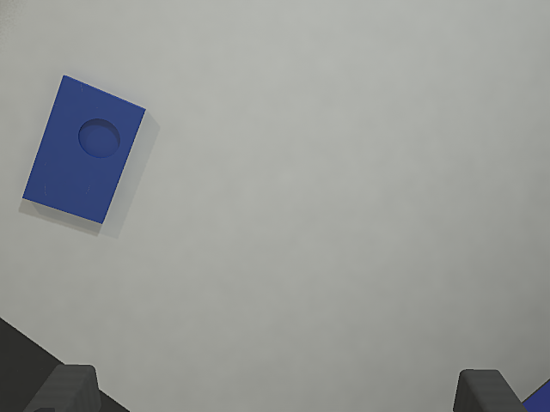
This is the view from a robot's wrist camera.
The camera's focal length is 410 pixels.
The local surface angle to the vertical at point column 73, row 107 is 90°.
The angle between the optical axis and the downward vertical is 20°.
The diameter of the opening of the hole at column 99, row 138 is 0.036 m.
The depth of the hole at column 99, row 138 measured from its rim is 0.005 m.
